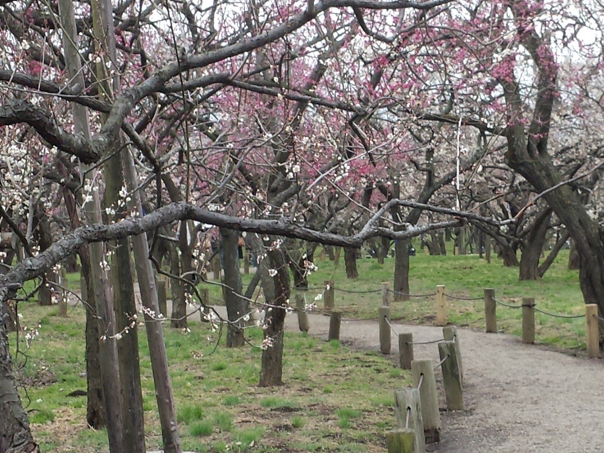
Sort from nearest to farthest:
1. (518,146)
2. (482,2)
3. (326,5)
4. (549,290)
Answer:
1. (326,5)
2. (482,2)
3. (518,146)
4. (549,290)

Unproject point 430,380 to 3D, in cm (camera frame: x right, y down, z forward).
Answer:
(135, 160, 1177)

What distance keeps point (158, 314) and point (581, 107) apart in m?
17.3

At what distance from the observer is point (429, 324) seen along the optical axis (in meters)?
23.7

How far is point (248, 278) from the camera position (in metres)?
32.6

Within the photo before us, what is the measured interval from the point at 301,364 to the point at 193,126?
5860mm

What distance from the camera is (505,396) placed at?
560 inches

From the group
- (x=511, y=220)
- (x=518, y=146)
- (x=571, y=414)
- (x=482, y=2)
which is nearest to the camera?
(x=511, y=220)

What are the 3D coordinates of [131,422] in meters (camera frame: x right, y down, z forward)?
(-1.07, 1.26, 7.51)

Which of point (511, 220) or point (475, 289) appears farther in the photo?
point (475, 289)

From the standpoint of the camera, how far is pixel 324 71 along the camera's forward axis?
1192cm

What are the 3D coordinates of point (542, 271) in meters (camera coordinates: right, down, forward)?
(7.65, 1.43, 35.46)

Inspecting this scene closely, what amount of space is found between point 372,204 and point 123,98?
20269 mm

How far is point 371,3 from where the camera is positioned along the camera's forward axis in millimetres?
6336

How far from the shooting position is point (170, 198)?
935 centimetres

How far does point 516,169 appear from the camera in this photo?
58.7 ft

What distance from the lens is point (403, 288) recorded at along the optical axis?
29903 mm

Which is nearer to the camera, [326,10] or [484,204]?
[326,10]

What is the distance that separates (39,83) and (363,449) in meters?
5.38

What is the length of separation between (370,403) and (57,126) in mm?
8476

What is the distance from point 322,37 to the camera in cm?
717

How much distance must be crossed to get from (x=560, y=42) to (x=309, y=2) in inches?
453

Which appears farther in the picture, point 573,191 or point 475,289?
point 475,289
